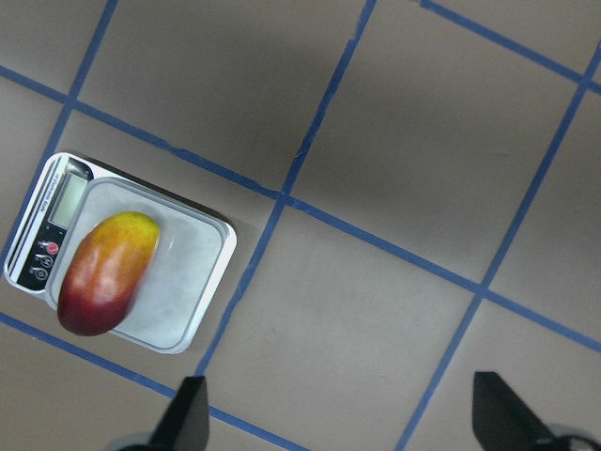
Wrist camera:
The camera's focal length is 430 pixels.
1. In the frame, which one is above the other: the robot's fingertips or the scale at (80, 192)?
the scale at (80, 192)
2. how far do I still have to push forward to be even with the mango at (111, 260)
around 23.6 cm
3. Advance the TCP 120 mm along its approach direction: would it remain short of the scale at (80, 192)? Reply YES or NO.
YES
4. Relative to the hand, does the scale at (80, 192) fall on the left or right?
left
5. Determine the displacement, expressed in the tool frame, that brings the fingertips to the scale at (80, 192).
left 23.6 cm, up 6.3 cm and forward 28.3 cm
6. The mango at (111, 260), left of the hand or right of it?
left
